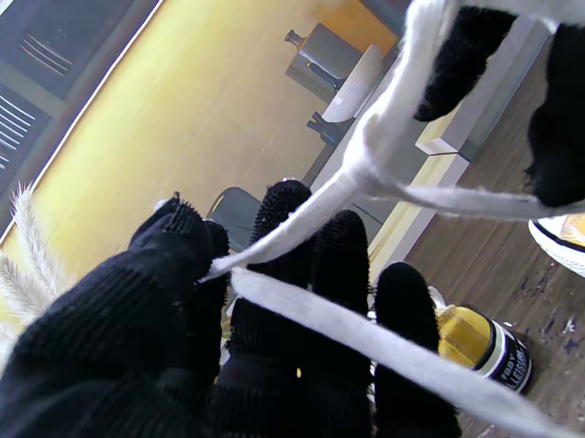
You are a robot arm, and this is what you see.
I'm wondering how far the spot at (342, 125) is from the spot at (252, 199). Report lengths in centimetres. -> 18.6 cm.
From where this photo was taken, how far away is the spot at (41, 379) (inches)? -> 2.0 in.
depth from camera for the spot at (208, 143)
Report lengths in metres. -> 0.491 m.
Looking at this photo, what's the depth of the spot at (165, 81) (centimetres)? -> 47.9 cm.
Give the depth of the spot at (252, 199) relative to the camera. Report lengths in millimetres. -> 496 mm.
